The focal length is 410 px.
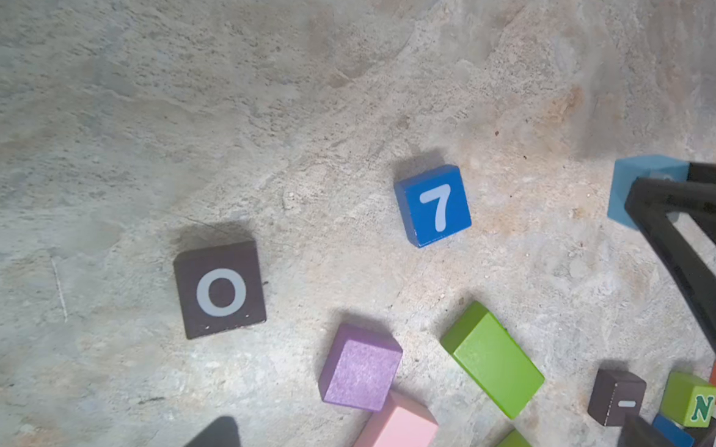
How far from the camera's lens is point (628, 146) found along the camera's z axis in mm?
221

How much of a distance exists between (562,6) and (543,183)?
0.291ft

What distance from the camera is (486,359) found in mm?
207

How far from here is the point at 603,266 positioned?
0.23 m

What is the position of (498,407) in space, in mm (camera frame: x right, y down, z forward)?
(82, 100, 233)

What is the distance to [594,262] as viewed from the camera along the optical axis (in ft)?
0.76

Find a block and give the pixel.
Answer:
(623, 192)

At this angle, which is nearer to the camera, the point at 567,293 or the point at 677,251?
the point at 677,251

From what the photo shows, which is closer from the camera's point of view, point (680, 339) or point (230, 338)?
point (230, 338)

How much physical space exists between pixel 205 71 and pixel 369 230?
0.296 ft

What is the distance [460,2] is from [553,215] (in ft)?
0.39

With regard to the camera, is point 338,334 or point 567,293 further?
point 567,293

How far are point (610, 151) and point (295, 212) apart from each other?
18.1cm

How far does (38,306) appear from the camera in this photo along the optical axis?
0.567 feet

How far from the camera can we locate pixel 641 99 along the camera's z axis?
217mm

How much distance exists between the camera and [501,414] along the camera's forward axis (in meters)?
0.23

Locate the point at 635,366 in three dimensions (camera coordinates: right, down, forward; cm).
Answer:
(18.9, 9.2, 25.6)

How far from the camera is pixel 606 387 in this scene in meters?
0.24
